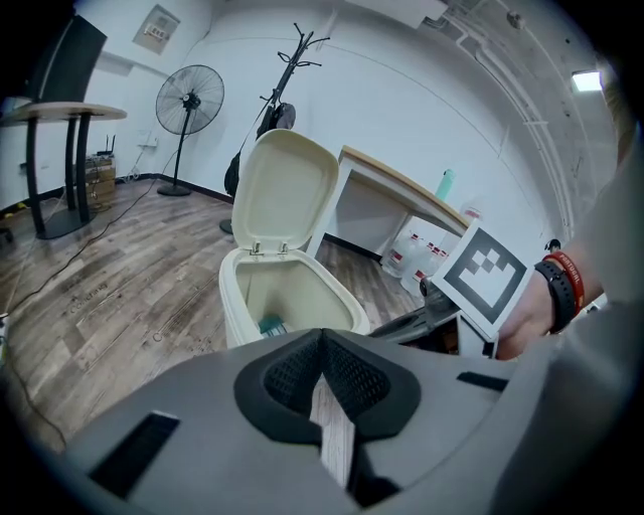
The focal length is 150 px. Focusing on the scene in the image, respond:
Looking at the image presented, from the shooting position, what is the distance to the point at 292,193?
0.32 meters

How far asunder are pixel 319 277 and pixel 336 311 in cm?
9.2

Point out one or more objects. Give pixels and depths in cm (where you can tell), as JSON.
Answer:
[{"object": "table", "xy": [404, 186], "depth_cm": 69.7}, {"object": "fan", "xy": [188, 101]}, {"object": "coat stand", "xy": [297, 61]}]

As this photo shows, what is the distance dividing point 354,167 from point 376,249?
160.3 cm

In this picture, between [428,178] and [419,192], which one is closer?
[419,192]

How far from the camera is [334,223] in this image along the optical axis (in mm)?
1999

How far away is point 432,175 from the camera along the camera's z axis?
5.440 ft

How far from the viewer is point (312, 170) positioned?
308 mm

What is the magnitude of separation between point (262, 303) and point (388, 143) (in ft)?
6.89

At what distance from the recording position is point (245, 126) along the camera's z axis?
5.004ft

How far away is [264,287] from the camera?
418 millimetres

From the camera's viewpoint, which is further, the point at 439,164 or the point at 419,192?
the point at 439,164

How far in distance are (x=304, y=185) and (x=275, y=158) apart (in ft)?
0.28

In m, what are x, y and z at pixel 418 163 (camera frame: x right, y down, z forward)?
(1.219, -1.130, 1.618)

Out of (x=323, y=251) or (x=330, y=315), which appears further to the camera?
(x=323, y=251)

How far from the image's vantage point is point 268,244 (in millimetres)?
345

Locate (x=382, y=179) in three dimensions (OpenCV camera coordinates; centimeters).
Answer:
(30.3, -36.3, 70.0)

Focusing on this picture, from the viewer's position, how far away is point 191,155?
5.407 ft
